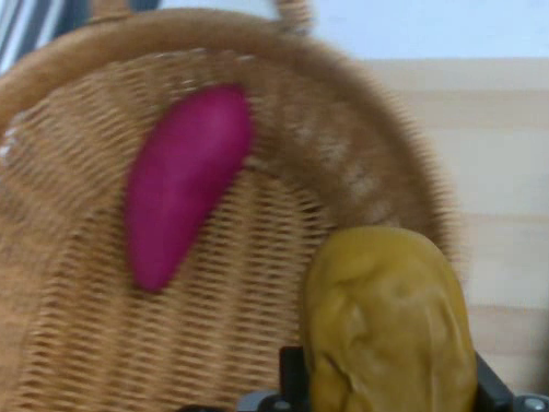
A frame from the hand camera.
Judging by the image, how wide do you think the sweet potato is? Measure in centimeters. Write numbers in words. -> Five centimetres
how big is the sweet potato lengthwise
Measure in centimeters. Write numbers in words. -> Ten centimetres
